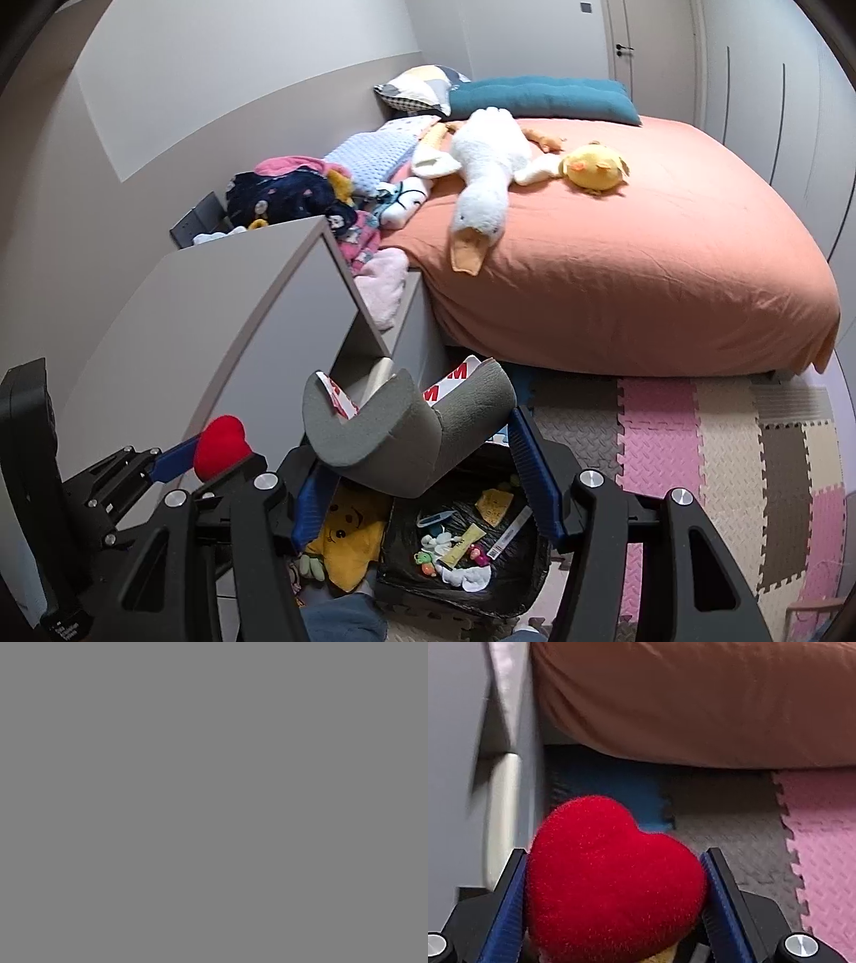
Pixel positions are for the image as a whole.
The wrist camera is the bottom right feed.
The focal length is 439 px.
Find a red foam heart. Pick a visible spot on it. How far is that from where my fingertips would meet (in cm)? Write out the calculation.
Where the fingertips would meet: pixel (617, 878), depth ≈ 13.1 cm
Red foam heart: pixel (613, 888), depth ≈ 9.9 cm
Ahead = object depth − fingertip depth = 9.9 − 13.1 = -3.2 cm
Right of the fingertips ≈ -0.1 cm
Down from the fingertips ≈ -0.6 cm
Distance = √(ahead² + right² + down²) = √((-3.2)² + (-0.1)² + (-0.6)²) = 3.3 cm
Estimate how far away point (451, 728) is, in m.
0.316
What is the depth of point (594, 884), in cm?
9.9
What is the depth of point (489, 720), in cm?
50.7
